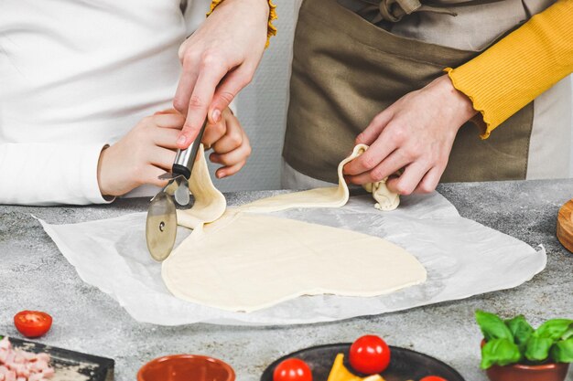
To pick up the red tomato at (369, 354), how wide is it across? Use a full sentence.
=> In reality, the red tomato at (369, 354) is 2.7 centimetres wide.
depth from camera for the rolled out dough at (277, 251)
Use a full sentence.
=> Relative to the camera, the rolled out dough at (277, 251) sits at a depth of 102.0 centimetres.
